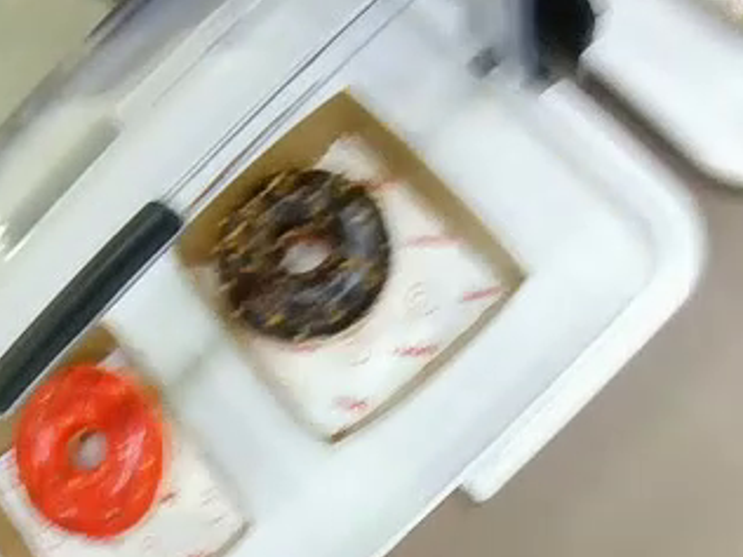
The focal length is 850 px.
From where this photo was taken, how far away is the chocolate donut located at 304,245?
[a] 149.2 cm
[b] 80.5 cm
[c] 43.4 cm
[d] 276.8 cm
c
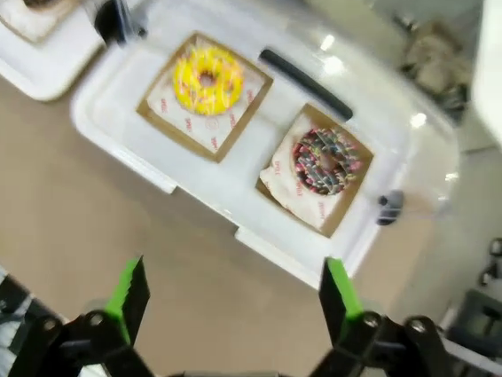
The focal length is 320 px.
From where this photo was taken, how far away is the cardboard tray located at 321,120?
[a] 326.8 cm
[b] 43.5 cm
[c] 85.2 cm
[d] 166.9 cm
b
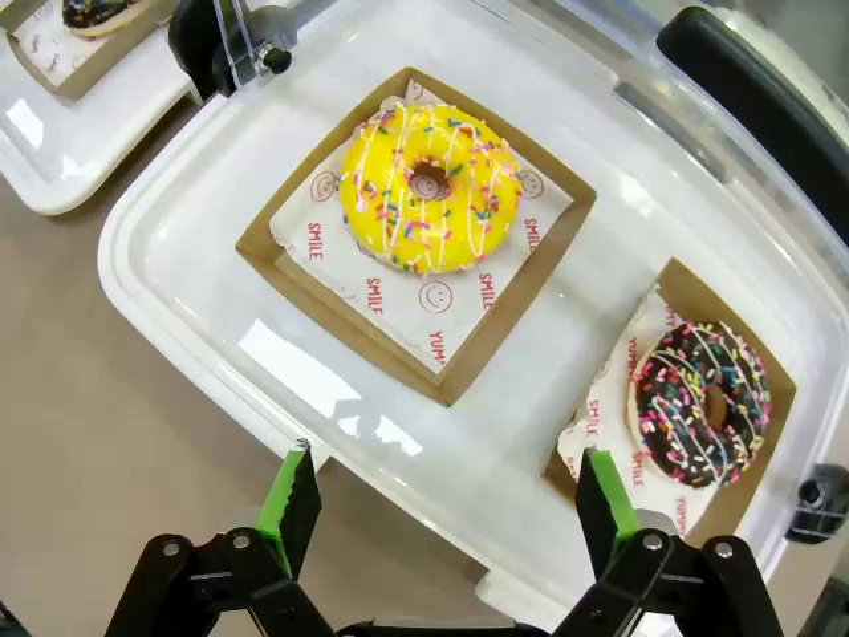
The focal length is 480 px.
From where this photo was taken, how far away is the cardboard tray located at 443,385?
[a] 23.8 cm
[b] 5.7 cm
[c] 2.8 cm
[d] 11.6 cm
a
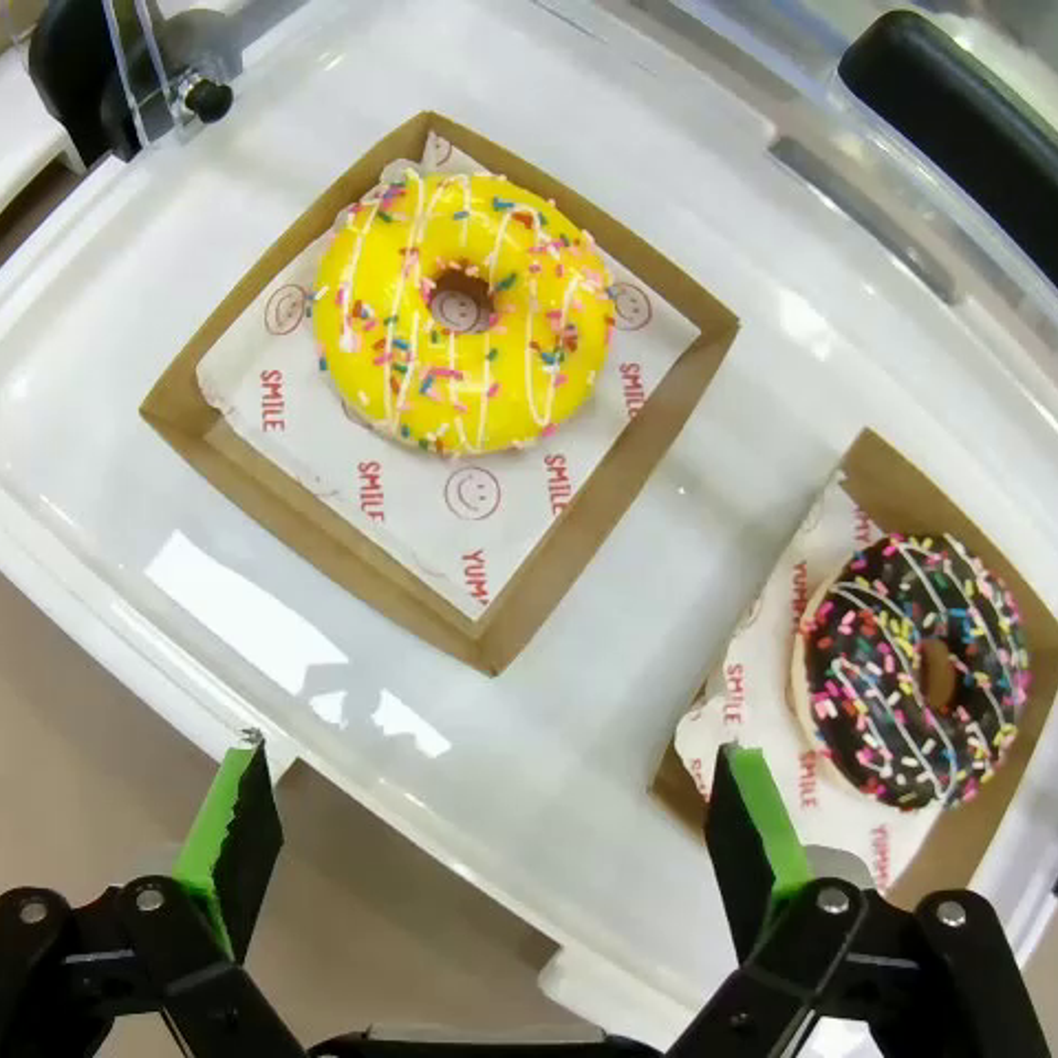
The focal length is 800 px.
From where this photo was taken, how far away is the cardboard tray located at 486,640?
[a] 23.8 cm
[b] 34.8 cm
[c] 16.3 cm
a
